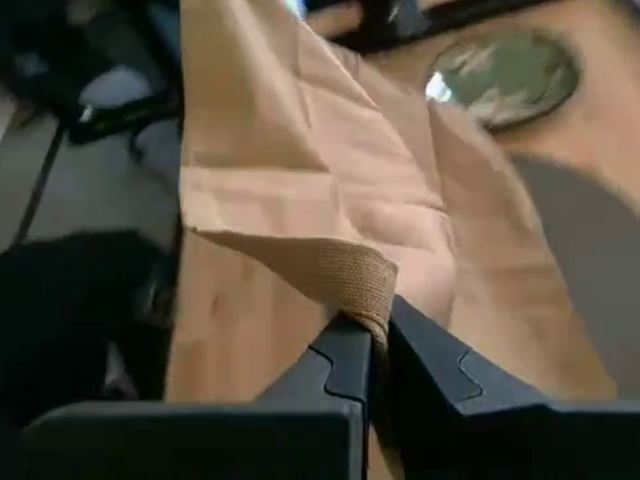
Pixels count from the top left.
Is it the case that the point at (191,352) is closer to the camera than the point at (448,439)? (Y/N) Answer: N.
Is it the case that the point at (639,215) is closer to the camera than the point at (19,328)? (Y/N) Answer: Y.
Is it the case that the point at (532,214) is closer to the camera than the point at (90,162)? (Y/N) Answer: Y.
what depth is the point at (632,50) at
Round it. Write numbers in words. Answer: Twenty-three inches.
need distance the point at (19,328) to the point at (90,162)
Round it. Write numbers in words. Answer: Sixty-seven inches.
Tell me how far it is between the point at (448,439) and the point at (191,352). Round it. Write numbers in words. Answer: Twenty-one inches.
